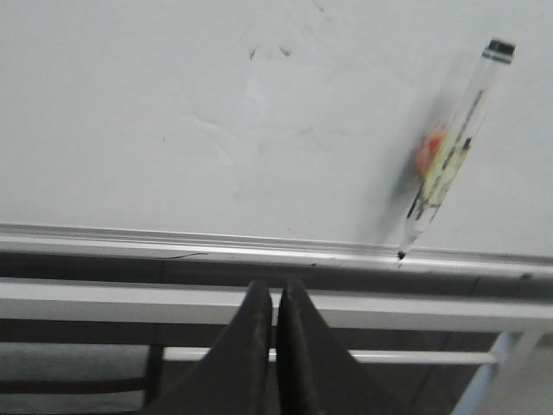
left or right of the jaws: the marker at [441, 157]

That's right.

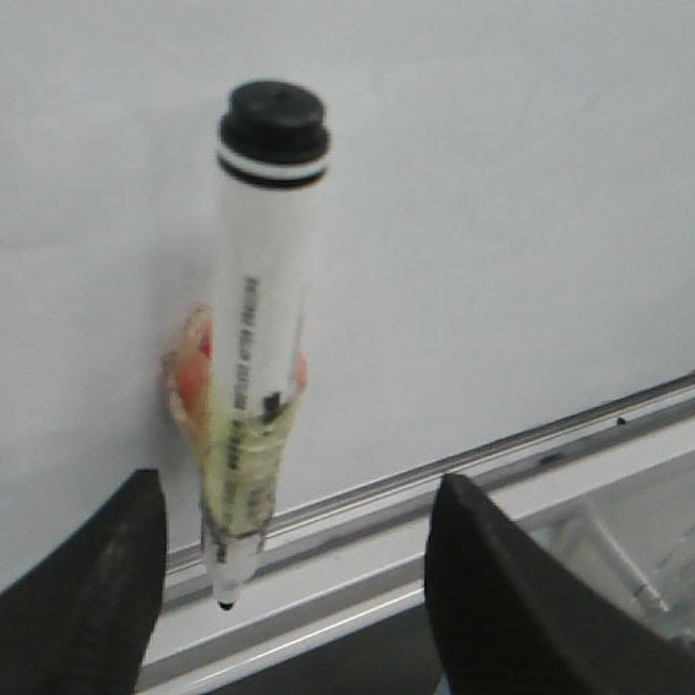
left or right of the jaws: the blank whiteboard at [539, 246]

That's right.

